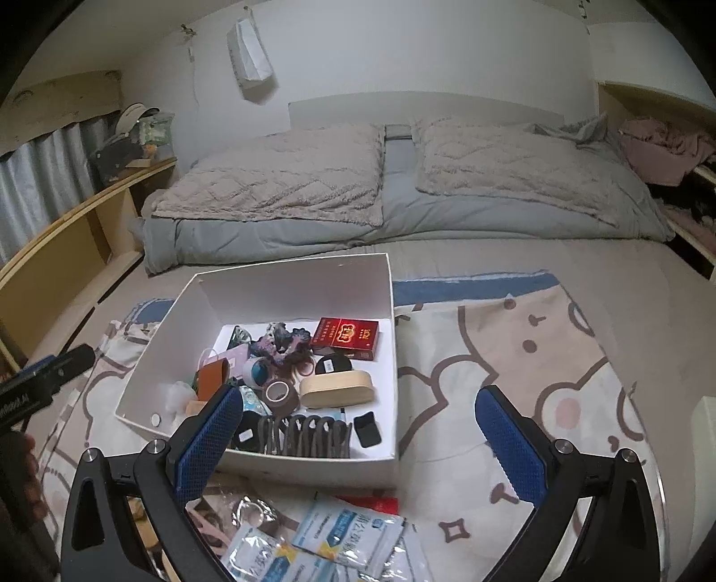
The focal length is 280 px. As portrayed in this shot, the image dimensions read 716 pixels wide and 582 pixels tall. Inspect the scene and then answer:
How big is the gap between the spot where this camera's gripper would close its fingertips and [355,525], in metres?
0.178

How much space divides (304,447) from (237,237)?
603 mm

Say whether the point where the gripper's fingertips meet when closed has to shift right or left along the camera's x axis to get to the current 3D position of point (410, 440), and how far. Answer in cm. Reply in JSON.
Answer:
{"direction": "right", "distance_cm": 5.4}

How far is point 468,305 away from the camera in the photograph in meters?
0.406

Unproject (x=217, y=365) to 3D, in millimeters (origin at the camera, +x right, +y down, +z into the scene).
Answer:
(-201, 81, 346)

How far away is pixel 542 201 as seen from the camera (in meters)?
0.611

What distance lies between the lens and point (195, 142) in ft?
2.869

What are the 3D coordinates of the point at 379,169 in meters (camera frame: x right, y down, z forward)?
(0.054, -0.402, 0.730)

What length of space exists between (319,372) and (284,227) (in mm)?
457

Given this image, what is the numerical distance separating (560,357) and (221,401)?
0.420 metres

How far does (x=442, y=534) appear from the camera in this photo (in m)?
0.188

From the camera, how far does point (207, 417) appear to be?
8.0 cm

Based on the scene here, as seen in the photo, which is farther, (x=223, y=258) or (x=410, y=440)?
(x=223, y=258)

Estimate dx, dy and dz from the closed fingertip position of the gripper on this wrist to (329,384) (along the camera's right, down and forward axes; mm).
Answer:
(-36, 50, 174)

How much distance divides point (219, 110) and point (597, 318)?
1371 millimetres

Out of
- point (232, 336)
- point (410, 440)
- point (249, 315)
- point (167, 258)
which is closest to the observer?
point (410, 440)

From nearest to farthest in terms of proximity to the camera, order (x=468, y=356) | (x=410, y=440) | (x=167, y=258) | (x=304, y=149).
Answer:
(x=410, y=440)
(x=468, y=356)
(x=167, y=258)
(x=304, y=149)

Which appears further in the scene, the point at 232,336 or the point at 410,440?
the point at 232,336

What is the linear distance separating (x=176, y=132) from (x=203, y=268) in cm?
76.5

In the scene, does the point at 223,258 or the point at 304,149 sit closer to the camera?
the point at 223,258

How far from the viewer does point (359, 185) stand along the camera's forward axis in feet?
2.172

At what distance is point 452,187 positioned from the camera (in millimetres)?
658

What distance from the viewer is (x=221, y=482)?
24.6 centimetres

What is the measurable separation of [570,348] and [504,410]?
36.4cm

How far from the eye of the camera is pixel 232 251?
669 millimetres

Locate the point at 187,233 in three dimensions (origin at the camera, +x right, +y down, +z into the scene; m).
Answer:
(-0.486, -0.208, 0.646)

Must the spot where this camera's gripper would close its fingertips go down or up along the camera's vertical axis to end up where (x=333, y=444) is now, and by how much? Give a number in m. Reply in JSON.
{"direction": "down", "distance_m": 0.093}
